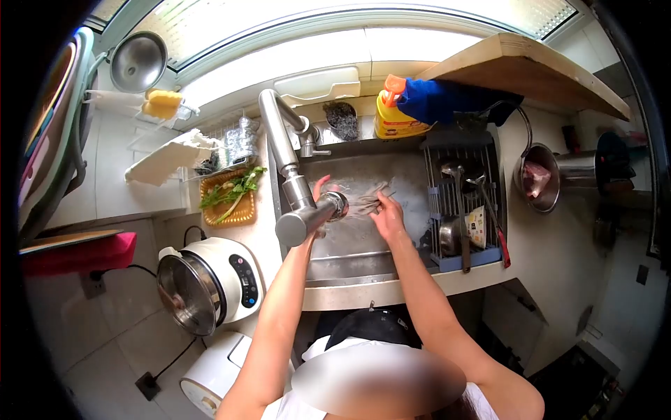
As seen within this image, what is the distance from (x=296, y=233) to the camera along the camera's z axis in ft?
0.541

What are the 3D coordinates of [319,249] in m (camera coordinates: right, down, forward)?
(-0.104, 0.104, 0.787)

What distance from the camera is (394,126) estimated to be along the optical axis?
1.321 ft

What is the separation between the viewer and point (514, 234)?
1.714ft

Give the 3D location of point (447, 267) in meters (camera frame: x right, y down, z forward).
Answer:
(0.283, 0.131, 0.551)

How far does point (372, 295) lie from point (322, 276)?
10.26 inches

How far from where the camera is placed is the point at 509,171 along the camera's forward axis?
1.640 ft

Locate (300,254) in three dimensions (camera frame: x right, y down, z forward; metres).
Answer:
(-0.098, 0.071, 0.444)

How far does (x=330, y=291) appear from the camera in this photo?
1.901ft

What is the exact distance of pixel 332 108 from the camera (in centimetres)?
46.0

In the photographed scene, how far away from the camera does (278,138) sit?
0.720ft

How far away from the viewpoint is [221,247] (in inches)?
21.12

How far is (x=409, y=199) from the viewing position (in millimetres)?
737

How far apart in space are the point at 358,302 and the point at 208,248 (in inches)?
17.83

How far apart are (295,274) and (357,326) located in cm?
21.1
